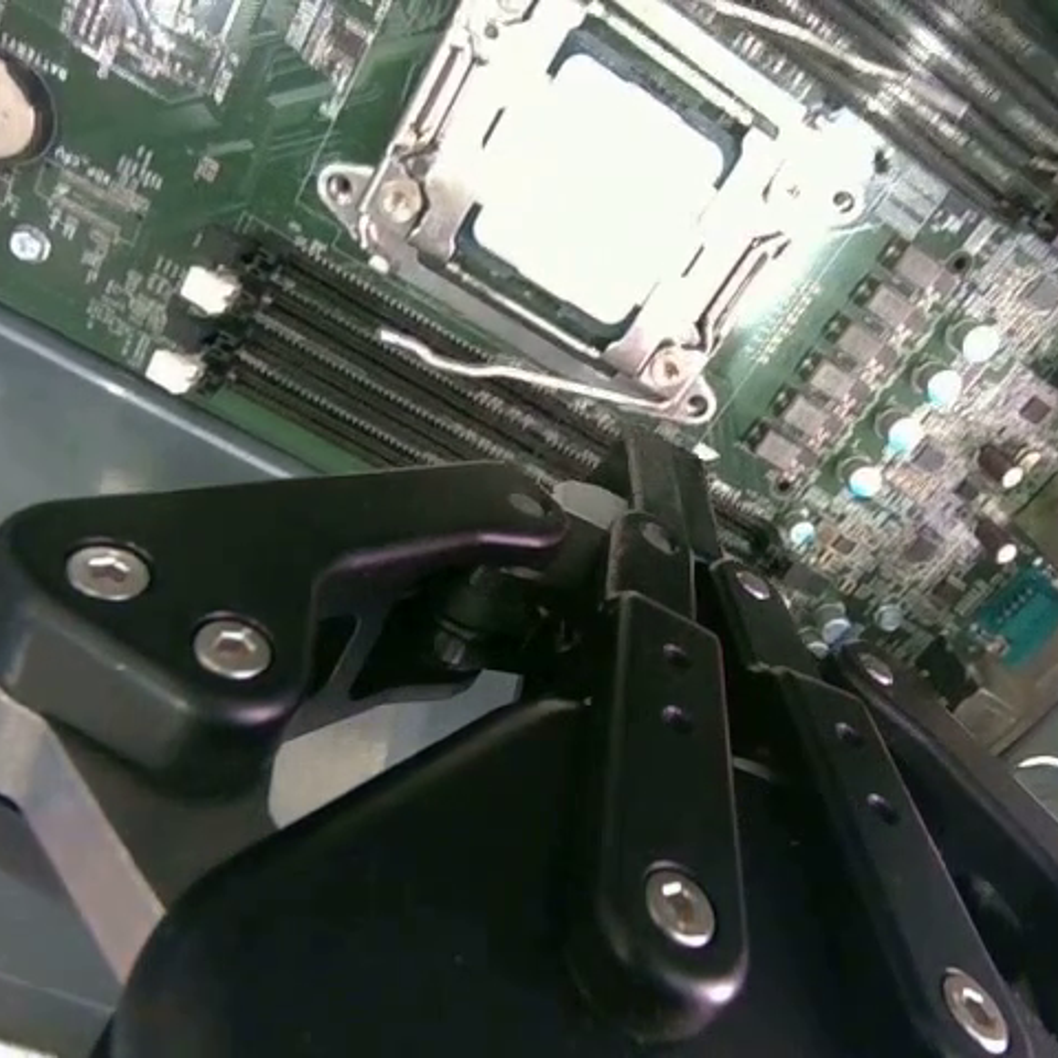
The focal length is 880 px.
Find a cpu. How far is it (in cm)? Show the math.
Pixel: (598, 179)
Endpoints: (534, 281), (655, 99)
Span in the image = √((655 − 534)² + (281 − 99)²) = 219 px
Actual span ≈ 4.4 cm
Distance from the camera = focal length × actual span / span in the image = 880 × 4.4 / 219 = 17.7 cm
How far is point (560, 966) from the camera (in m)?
0.062
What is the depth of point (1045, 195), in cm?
18.6
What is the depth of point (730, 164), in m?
0.184
